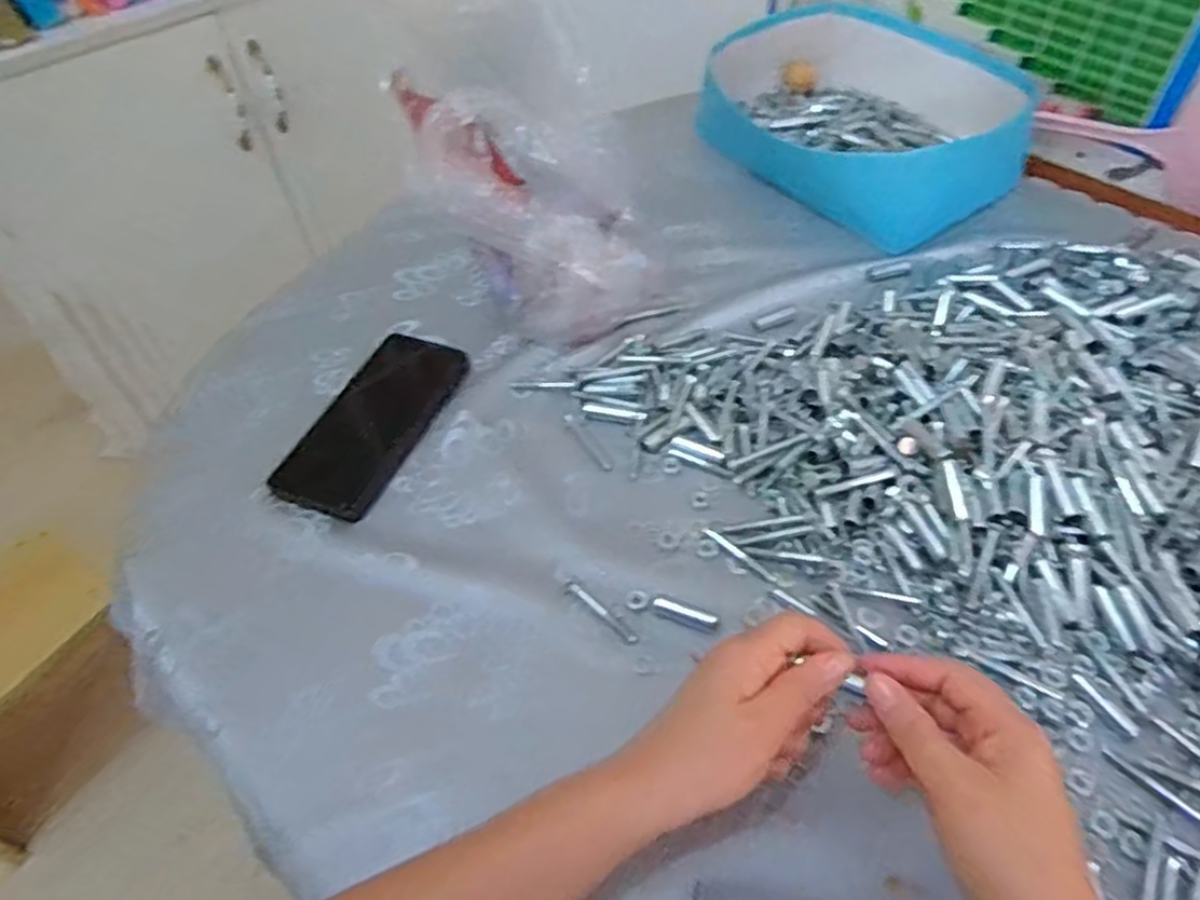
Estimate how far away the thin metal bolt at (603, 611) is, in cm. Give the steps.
Edges: (565, 581), (637, 643)
Physical size parallel to the image plane ≈ 5.8 cm
Size in pixels = √((637 − 565)² + (643 − 581)²) = 95 px
Focal length ≈ 780 px
Depth = focal length × physical size / size in pixels = 780 × 5.8 / 95 = 47.6 cm
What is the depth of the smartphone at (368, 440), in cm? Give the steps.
Edges: (438, 342), (308, 509)
Physical size parallel to the image plane ≈ 15.8 cm
Size in pixels = √((438 − 308)² + (509 − 342)²) = 212 px
Depth = focal length × physical size / size in pixels = 780 × 15.8 / 212 = 58.1 cm
